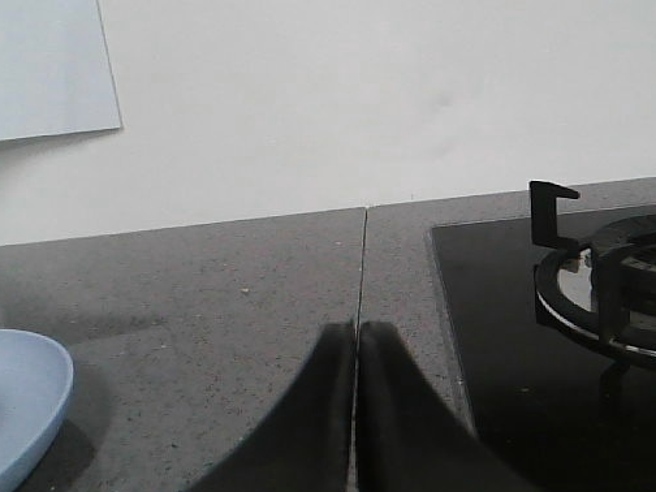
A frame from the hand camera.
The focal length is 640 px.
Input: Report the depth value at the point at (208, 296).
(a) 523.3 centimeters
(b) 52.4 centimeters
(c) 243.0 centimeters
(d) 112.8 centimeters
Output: (b) 52.4 centimeters
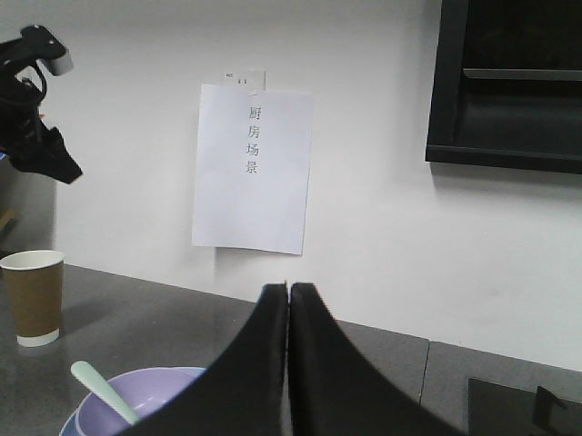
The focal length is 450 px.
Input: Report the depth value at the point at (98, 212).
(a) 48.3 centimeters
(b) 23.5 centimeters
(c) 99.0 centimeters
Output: (c) 99.0 centimeters
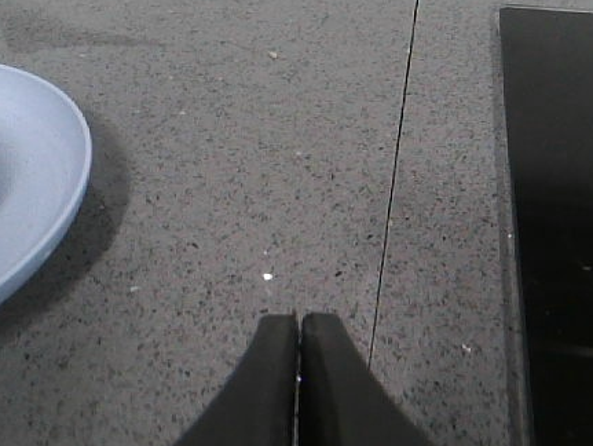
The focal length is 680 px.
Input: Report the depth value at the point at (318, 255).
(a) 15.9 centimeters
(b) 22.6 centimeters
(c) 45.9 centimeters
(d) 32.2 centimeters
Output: (d) 32.2 centimeters
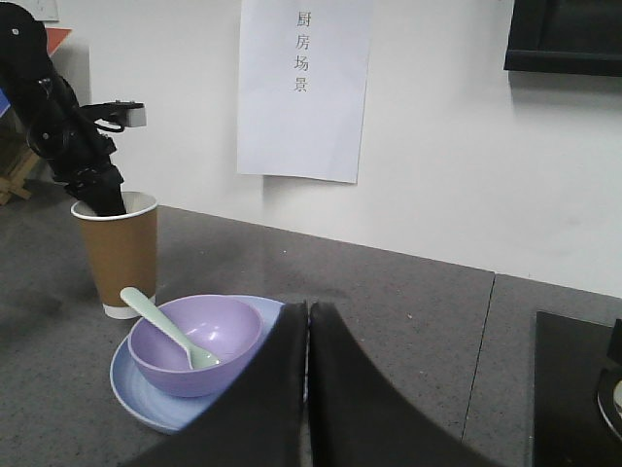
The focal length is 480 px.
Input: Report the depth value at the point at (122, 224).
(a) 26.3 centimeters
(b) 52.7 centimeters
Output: (b) 52.7 centimeters
